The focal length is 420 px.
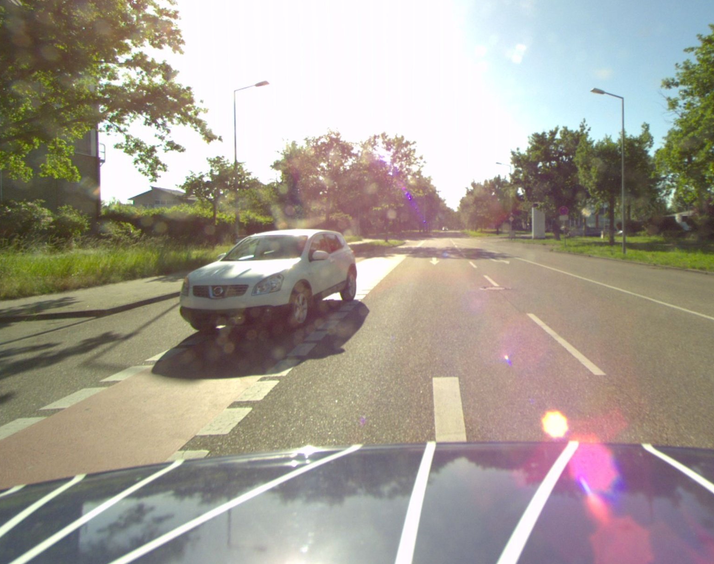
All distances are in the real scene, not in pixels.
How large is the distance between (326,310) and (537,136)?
34.5 m

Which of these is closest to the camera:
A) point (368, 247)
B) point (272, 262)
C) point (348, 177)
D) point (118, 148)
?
point (272, 262)

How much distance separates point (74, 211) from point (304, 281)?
2463 centimetres

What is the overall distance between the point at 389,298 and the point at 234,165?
58.2 feet

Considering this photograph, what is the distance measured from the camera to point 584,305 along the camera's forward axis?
8402mm

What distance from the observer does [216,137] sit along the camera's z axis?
1633 cm

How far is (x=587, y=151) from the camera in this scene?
24.6m

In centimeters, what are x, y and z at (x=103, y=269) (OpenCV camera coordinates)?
(-787, -52, 1528)

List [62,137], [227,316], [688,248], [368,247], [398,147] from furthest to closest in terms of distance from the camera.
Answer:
[398,147] > [368,247] > [688,248] > [62,137] > [227,316]

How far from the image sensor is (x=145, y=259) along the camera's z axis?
16.2 metres

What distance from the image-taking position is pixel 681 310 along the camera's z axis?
755 cm

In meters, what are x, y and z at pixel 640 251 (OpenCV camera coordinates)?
(16.15, -1.61, 21.36)

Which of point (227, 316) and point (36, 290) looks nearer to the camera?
point (227, 316)

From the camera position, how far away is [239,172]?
2407cm

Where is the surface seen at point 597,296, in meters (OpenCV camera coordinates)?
(5.80, 0.38, 9.33)

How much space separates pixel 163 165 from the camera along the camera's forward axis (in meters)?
17.2

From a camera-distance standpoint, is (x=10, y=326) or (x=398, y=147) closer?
(x=10, y=326)

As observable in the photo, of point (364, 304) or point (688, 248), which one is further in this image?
point (688, 248)

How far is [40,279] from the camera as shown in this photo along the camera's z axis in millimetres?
13253

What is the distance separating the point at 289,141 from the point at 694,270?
29423mm

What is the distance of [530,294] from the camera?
9903 mm

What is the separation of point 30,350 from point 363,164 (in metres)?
35.3

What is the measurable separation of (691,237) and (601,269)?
2252cm
